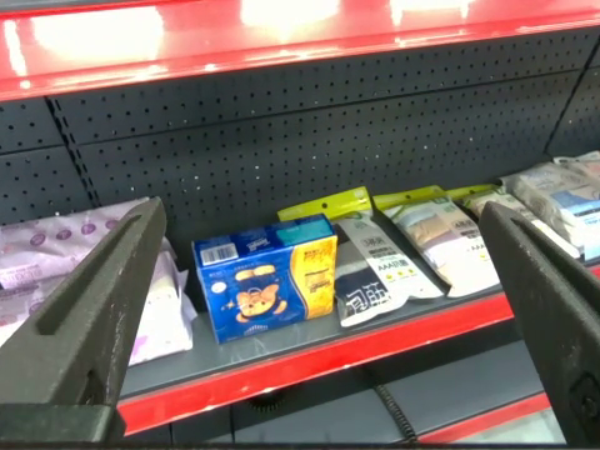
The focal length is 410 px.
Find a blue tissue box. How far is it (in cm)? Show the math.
Position in the image: (265, 275)
Opposite edges: (204, 293), (334, 261)
Span in the image = √((334 − 204)² + (293 − 261)²) = 134 px
True span ≈ 15.6 cm
Distance = focal length × true span ÷ span in the image = 410 × 15.6 ÷ 134 = 47.7 cm
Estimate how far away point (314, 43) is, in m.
0.242
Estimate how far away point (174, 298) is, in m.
0.470
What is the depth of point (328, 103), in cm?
62.5
